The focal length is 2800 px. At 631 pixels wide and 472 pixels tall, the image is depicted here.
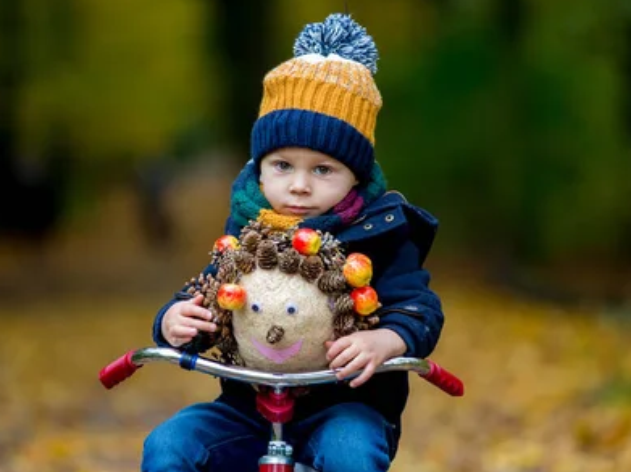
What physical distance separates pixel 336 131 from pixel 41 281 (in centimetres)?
3021

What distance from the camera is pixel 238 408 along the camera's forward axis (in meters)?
6.95

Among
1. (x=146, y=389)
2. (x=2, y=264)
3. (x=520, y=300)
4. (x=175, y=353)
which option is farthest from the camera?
(x=2, y=264)

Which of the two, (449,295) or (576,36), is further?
(449,295)

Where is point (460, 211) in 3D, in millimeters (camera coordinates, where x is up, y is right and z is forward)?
(300, 1802, 34664)

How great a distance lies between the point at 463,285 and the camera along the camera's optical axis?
3239 cm

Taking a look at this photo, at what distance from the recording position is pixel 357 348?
20.8 ft

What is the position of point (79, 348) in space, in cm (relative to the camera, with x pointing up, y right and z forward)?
(-102, -214, 2540)

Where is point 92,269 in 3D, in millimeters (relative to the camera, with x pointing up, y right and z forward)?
(-475, -3121, 39240)

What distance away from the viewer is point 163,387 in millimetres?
22322

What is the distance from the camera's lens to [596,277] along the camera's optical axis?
31521 millimetres

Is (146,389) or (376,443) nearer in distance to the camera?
(376,443)

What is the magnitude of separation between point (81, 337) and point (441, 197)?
887 cm

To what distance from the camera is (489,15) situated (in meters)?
35.3

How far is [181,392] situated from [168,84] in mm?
21553

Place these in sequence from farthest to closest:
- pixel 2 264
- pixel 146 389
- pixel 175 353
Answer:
pixel 2 264 > pixel 146 389 > pixel 175 353

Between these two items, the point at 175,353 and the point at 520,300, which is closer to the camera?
the point at 175,353

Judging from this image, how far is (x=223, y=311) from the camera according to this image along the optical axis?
661cm

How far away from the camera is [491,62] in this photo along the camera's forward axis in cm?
3303

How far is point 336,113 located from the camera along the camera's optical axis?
267 inches

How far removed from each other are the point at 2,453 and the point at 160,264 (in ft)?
82.4

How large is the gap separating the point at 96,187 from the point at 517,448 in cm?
3285

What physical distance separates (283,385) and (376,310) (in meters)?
0.43
